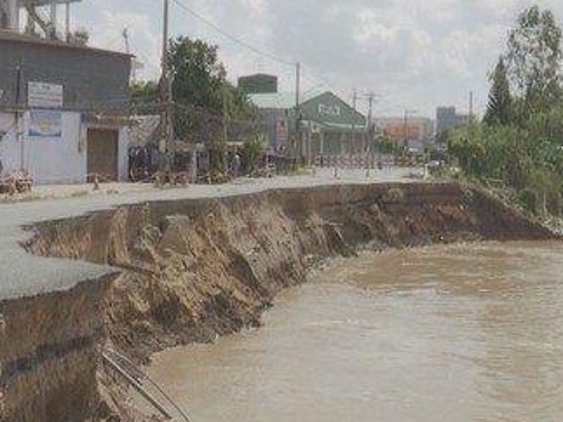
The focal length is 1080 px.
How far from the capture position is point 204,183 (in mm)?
42217

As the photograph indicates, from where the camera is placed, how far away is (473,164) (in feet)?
196

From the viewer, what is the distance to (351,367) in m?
17.5

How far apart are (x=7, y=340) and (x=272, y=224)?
22.6m

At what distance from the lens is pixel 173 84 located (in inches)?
2297

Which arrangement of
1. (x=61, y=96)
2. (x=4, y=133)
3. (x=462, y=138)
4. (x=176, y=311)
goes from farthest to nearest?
(x=462, y=138), (x=61, y=96), (x=4, y=133), (x=176, y=311)

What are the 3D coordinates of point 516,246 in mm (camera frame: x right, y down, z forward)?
(9462, 1454, 44043)

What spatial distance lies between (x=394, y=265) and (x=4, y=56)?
746 inches

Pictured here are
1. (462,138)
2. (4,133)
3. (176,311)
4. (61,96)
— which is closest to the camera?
(176,311)

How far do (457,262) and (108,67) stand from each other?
2057 cm

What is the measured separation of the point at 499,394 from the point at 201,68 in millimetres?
44860

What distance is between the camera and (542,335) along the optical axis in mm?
21697

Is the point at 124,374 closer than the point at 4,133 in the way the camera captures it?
Yes

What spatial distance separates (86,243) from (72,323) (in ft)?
28.9

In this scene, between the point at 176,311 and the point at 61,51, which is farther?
the point at 61,51

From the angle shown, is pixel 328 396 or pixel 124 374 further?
pixel 328 396

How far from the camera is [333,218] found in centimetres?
3725

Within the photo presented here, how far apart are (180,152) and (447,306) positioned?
89.8 feet

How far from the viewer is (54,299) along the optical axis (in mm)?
9467

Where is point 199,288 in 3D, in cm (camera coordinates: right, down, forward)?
(-161, 152, 2112)

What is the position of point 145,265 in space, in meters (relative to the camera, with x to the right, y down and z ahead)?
(-2.54, 1.03, 20.09)

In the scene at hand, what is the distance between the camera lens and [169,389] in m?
15.3

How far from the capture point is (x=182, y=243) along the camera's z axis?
2275 centimetres
